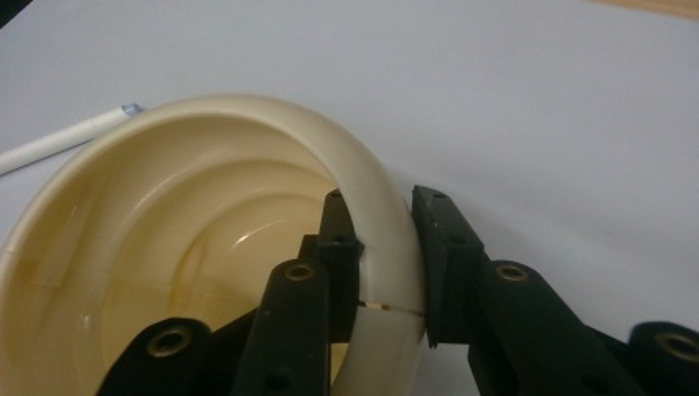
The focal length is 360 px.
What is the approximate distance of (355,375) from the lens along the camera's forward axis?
6.5 cm

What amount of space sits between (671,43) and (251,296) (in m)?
0.270

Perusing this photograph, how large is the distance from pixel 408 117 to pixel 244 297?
133 mm

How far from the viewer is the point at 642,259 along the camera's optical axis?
0.159 metres

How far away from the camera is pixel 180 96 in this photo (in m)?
0.250

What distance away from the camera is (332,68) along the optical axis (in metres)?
0.238

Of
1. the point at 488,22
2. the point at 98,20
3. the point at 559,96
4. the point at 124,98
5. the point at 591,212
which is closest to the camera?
the point at 591,212

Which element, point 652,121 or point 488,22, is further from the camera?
point 488,22

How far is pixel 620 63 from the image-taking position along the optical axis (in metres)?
0.204

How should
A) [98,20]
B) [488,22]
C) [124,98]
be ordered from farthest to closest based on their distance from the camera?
1. [98,20]
2. [124,98]
3. [488,22]

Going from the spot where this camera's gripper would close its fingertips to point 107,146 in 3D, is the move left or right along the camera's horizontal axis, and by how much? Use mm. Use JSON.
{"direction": "left", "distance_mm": 64}

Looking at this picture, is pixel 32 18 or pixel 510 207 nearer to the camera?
pixel 510 207

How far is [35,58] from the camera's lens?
299mm

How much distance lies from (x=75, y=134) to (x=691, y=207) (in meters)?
0.354

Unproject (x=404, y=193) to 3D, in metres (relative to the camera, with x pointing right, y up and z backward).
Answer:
(0.030, 0.002, -0.191)

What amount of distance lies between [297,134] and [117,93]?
25.6 cm

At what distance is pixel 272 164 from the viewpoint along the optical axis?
0.342 feet

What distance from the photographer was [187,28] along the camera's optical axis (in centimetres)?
28.2

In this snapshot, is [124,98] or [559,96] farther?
[124,98]

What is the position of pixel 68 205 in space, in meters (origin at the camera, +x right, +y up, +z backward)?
(-0.067, -0.002, -0.085)

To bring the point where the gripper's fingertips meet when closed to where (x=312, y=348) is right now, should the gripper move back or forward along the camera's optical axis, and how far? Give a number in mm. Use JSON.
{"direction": "back", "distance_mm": 62}

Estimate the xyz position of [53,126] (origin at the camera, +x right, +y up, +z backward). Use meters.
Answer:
(-0.215, 0.052, -0.259)

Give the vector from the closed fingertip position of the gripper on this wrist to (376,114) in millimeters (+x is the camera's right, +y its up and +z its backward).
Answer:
(8, 57, -104)

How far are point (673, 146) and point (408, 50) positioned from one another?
153mm

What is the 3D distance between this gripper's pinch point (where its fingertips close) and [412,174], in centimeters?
8.9

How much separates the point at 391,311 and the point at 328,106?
0.578ft

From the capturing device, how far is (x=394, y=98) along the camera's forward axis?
0.719 feet
